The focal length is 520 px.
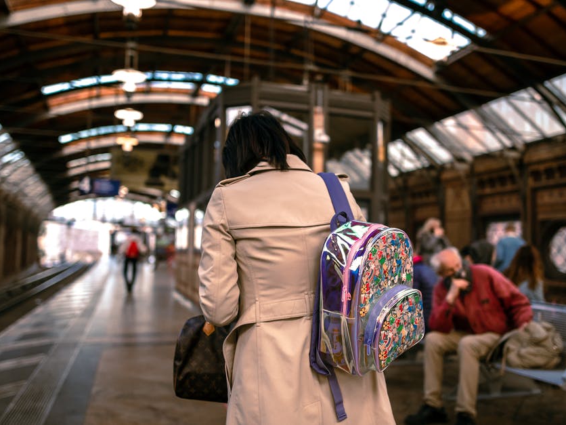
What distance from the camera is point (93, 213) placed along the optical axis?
5864 centimetres

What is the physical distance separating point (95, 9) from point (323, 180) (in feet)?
40.6

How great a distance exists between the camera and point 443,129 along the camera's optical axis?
16620 mm

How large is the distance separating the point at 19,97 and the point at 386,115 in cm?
1263

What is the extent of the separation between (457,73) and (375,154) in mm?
5640

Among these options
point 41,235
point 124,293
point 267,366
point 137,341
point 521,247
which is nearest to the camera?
point 267,366

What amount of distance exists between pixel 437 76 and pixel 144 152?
441 inches

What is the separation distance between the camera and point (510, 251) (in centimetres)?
770

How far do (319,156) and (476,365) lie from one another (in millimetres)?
5684

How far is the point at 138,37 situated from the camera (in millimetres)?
14878

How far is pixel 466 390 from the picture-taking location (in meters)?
4.03

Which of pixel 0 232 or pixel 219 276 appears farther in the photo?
pixel 0 232

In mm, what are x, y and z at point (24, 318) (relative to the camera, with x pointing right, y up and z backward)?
(-5133, -2098, -10667)

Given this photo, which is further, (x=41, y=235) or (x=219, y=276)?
(x=41, y=235)

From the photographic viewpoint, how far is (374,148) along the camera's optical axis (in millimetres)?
10014

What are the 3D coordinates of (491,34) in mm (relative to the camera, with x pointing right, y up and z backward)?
(4845, 4127, -11981)

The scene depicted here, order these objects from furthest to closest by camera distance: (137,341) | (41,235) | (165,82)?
(41,235) → (165,82) → (137,341)

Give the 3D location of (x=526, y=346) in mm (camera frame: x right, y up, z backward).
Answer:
(2055, -1126, -4334)

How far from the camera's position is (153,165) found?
20286mm

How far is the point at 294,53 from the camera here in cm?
1599

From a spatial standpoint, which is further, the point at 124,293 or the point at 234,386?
the point at 124,293

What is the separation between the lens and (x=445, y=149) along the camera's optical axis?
16894 millimetres

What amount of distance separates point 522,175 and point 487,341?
11483mm
